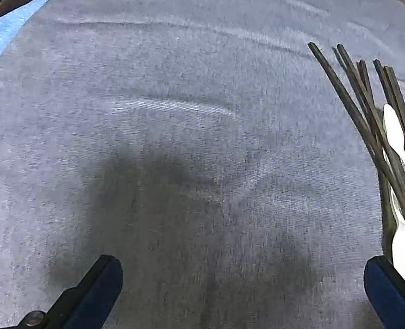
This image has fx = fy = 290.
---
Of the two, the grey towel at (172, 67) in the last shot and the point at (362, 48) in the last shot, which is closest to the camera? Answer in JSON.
{"result": "grey towel at (172, 67) in the last shot"}

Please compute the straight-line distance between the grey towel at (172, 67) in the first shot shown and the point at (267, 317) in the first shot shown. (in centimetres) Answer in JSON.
{"result_cm": 21}

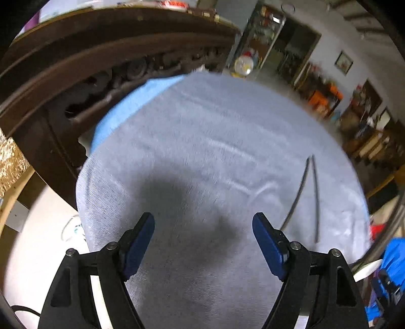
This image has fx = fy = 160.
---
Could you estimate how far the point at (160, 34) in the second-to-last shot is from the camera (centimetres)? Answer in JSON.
{"result_cm": 26}

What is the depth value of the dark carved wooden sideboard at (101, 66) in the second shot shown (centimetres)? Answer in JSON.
{"result_cm": 17}

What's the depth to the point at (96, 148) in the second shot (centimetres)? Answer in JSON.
{"result_cm": 19}

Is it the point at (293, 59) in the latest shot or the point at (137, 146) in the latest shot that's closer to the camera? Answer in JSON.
{"result": "point at (137, 146) in the latest shot"}

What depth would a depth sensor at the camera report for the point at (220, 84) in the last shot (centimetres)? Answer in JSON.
{"result_cm": 42}

